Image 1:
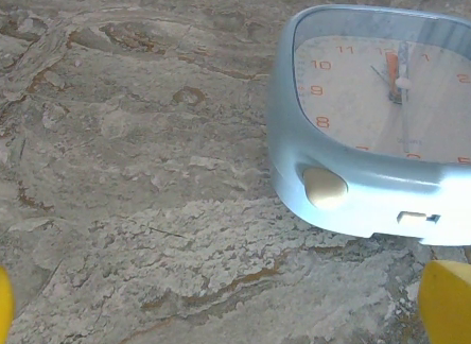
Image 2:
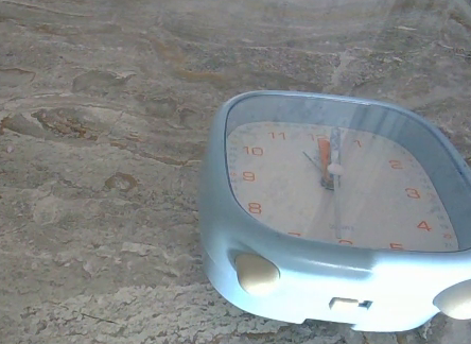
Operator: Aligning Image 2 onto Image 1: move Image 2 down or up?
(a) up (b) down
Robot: a
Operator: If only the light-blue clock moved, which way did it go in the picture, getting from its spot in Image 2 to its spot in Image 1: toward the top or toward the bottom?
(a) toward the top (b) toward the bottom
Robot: a
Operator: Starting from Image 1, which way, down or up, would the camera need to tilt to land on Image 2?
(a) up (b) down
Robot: a
